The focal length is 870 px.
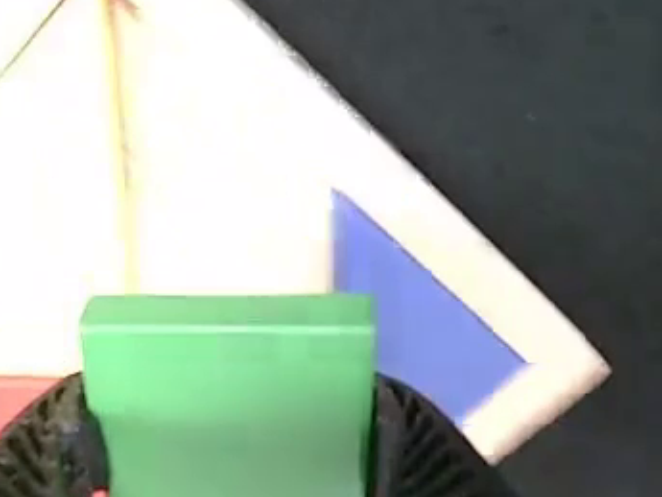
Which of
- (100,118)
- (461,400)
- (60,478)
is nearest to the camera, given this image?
(60,478)

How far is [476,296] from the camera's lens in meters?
0.155

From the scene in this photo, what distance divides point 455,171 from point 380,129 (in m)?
0.015

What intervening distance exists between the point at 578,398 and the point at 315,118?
0.248 feet

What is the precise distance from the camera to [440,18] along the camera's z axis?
143mm

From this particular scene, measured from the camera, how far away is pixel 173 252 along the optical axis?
15.3cm

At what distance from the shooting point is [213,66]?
141 mm

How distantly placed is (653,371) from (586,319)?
0.018 m

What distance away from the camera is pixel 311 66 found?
0.473ft

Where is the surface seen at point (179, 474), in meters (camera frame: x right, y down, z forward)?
(-0.022, 0.033, 0.123)

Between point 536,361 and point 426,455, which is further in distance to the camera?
point 536,361

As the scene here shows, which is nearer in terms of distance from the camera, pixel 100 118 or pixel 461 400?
pixel 100 118

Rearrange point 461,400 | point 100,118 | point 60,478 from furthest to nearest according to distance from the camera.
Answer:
1. point 461,400
2. point 100,118
3. point 60,478

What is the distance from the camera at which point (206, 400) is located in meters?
0.118

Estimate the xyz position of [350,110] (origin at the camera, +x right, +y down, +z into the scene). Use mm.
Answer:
(3, -23, 146)

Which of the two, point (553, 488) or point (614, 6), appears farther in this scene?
point (553, 488)

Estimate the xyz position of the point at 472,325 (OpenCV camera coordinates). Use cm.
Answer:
(2.5, 1.4, 15.8)

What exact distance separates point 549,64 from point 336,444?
72mm

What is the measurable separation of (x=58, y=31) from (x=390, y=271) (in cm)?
6.8

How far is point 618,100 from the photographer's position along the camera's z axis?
15.0 centimetres

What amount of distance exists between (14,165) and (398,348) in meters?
0.074

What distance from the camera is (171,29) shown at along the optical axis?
0.138 m

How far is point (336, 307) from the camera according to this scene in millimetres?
118
